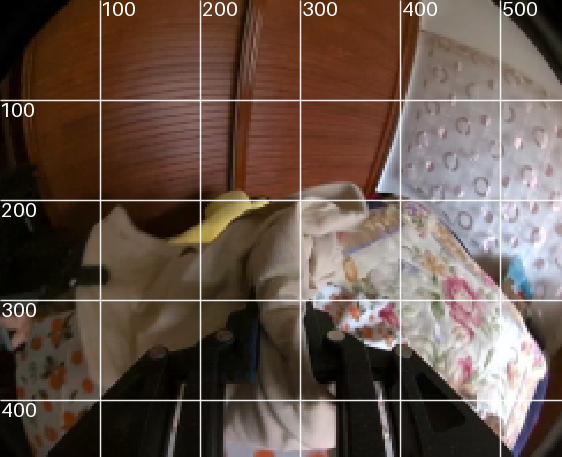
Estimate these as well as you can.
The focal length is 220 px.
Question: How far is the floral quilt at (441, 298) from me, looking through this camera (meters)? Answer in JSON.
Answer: {"result_m": 0.608}

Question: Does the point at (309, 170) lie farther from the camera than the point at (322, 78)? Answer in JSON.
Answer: {"result": true}

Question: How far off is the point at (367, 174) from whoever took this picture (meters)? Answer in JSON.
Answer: {"result_m": 1.013}

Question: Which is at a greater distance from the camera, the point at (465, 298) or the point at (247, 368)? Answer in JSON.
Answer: {"result": "point at (465, 298)"}

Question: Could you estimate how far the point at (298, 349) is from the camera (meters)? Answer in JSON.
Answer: {"result_m": 0.073}

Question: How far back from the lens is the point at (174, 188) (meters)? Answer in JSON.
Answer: {"result_m": 0.637}

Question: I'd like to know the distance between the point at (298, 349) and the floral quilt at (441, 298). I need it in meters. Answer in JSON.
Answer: {"result_m": 0.792}

